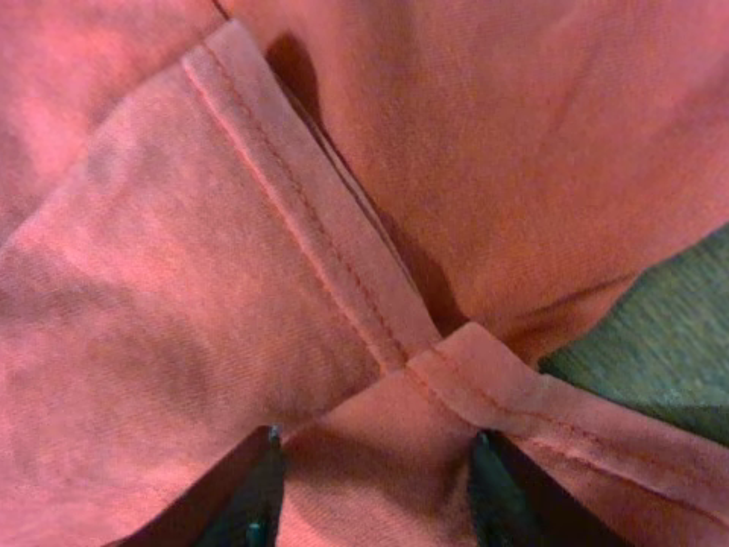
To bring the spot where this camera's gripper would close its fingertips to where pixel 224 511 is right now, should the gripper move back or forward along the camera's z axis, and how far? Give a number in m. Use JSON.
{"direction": "back", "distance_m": 0.031}

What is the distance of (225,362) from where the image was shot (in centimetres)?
10.1

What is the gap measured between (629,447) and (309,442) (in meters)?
0.066

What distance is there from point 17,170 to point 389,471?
10.9 cm

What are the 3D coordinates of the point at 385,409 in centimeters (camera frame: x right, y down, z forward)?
(0.4, 2.7, 9.7)

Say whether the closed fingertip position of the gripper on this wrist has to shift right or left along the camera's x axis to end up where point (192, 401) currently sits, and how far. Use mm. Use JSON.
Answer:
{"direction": "left", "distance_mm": 37}

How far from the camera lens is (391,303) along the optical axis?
0.098 m

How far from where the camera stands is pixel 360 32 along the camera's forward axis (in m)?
0.104

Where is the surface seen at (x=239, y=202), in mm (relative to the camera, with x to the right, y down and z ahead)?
(-25, -14, 99)

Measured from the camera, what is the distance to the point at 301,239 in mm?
98

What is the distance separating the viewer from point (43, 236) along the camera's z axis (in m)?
0.104

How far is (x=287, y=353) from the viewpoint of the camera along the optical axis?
0.099m

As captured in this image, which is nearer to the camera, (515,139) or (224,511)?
(224,511)

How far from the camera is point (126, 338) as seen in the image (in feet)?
0.340

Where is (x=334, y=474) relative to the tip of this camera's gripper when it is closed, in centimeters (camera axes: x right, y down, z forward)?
(-0.8, 0.5, 0.1)

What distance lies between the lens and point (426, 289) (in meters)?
0.102

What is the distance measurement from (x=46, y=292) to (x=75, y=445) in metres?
0.033

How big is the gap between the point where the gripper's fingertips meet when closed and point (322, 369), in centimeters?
1.9

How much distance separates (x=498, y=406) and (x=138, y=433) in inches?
2.90

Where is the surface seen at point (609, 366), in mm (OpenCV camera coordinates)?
(53, 20, 104)

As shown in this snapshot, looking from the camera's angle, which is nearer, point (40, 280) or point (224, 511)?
point (224, 511)

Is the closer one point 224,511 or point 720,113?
point 224,511

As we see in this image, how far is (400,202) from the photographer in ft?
0.336

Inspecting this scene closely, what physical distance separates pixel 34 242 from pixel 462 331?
0.091 m

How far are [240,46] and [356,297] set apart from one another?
2.19 inches
